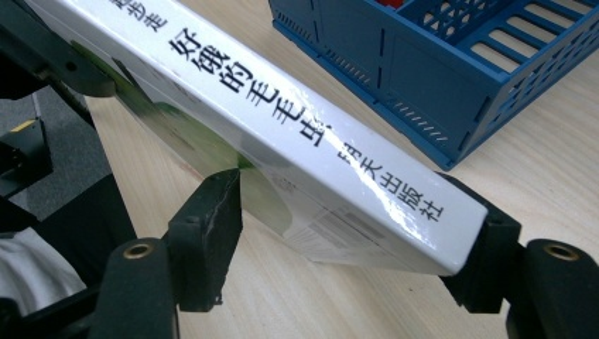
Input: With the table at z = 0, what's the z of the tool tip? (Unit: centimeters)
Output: 12.7 cm
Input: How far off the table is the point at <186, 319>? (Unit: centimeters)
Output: 0.0 cm
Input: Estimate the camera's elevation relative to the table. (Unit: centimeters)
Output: 23.1 cm
